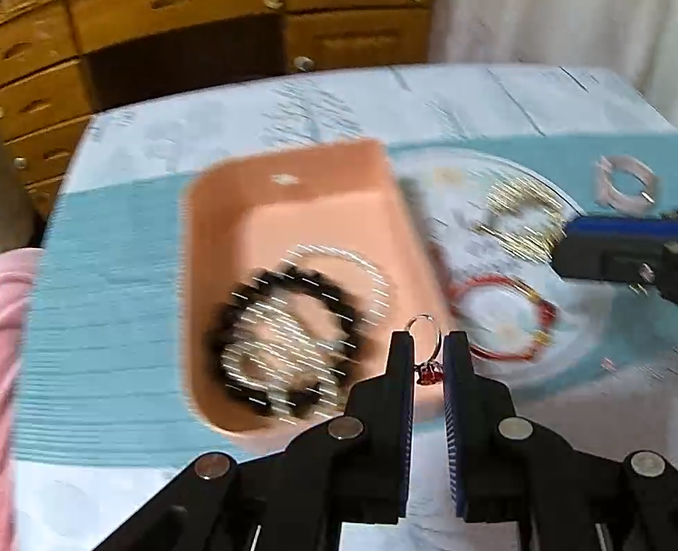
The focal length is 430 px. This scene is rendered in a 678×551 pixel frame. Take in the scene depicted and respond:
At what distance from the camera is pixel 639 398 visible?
205 mm

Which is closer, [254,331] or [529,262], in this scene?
[254,331]

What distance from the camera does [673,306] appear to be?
238 millimetres

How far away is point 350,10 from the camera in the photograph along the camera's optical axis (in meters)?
0.82

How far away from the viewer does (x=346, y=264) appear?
27.4 centimetres

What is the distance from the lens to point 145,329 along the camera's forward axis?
0.25 m

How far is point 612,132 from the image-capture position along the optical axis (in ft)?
1.18

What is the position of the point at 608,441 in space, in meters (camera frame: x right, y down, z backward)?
(0.145, 0.098, -0.193)

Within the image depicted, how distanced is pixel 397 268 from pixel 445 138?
0.494ft

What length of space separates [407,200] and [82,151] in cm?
32.7

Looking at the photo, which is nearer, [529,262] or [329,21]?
[529,262]

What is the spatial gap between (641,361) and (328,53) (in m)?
0.92

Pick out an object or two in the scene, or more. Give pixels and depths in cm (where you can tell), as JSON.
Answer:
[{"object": "peach box", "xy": [310, 203], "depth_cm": 30.5}, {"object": "red bead bracelet", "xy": [502, 316]}, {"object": "red stone", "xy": [426, 368]}]

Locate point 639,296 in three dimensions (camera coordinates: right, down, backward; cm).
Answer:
(20.7, 1.9, -24.6)

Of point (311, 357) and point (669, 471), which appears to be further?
point (311, 357)

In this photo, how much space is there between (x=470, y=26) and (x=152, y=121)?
2.168 ft

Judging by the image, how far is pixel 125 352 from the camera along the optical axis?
0.24 metres

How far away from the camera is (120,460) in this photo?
0.671 ft
